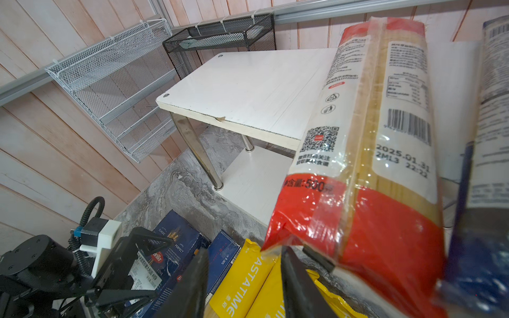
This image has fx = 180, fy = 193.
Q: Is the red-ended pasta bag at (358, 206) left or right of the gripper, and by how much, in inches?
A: Right 2.4in
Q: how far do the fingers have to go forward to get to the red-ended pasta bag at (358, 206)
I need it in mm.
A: Approx. 13mm
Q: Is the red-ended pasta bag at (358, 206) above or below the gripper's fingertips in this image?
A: Above
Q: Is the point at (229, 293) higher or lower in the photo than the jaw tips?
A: Lower
